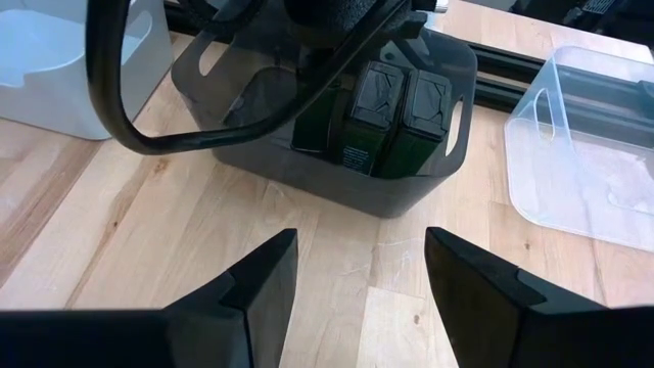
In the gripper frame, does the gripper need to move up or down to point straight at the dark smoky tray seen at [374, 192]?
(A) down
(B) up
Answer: (A) down
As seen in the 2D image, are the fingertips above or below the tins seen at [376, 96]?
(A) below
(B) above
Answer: (A) below
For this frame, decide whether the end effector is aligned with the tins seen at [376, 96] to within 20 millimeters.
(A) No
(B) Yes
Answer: (A) No
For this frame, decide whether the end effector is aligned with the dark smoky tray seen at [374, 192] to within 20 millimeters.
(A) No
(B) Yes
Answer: (A) No
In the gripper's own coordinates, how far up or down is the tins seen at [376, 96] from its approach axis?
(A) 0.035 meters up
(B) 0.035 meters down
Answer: (A) 0.035 meters up
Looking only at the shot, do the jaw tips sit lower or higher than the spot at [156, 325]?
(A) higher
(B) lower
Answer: (A) higher
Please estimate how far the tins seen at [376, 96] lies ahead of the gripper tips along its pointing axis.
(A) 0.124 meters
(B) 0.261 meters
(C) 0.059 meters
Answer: (A) 0.124 meters
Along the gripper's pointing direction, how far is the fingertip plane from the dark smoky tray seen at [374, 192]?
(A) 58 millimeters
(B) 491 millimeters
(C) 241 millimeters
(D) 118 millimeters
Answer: (D) 118 millimeters
